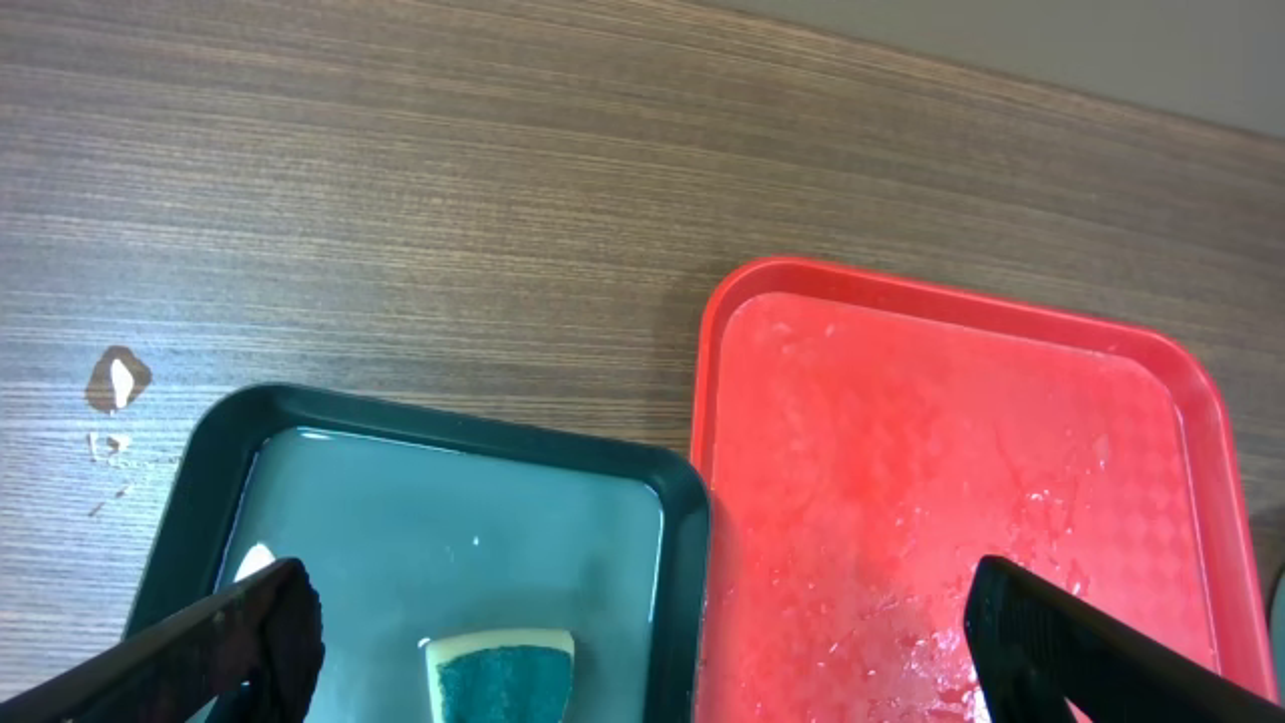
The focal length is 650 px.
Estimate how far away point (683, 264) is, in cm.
32.7
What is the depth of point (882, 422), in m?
0.32
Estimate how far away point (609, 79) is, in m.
0.35
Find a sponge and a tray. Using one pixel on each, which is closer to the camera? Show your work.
Sponge: pixel (496, 669), depth ≈ 22.9 cm
Tray: pixel (466, 523), depth ≈ 26.8 cm
Comparison: 22.9 < 26.8
Closer to the camera: sponge
